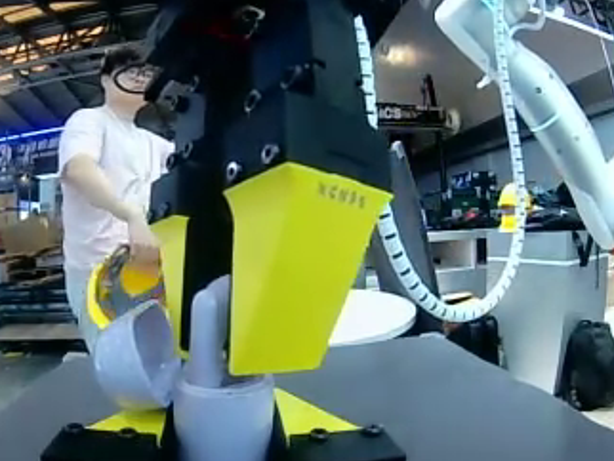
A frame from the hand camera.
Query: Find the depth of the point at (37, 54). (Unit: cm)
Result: about 451.0 centimetres
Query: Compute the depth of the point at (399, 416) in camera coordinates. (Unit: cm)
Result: about 40.6 centimetres
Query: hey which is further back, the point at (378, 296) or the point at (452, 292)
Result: the point at (452, 292)
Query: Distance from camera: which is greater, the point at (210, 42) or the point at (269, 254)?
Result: the point at (210, 42)
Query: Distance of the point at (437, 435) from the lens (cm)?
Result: about 35.5 centimetres
